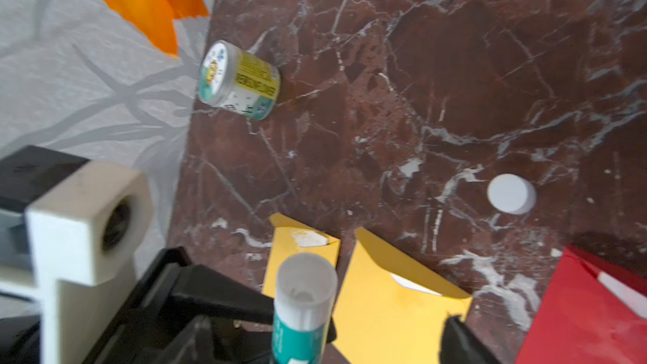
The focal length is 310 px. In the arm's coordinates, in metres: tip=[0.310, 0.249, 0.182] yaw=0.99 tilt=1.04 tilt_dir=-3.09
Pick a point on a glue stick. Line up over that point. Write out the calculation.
Glue stick: pixel (303, 313)
Where the gripper would land: (505, 290)
Error right in the image ≈ -0.018 m
Error up in the image ≈ 0.002 m
Image right, in the arm's axes = (cos(yaw), sin(yaw)) = (cos(0.99), sin(0.99)) = (0.549, 0.836)
Image up, in the arm's axes = (-sin(yaw), cos(yaw)) = (-0.836, 0.549)
Move = error right × image right + error up × image up = -0.018 × (0.549, 0.836) + 0.002 × (-0.836, 0.549) = (-0.012, -0.014) m
Target = tip + move = (0.310, 0.249) + (-0.012, -0.014) = (0.298, 0.235) m
Length of the move = √((-0.012)² + (-0.014)²) = 0.018 m
Already lined up (within 0.02 m)? 0.018 < 0.02, so yes
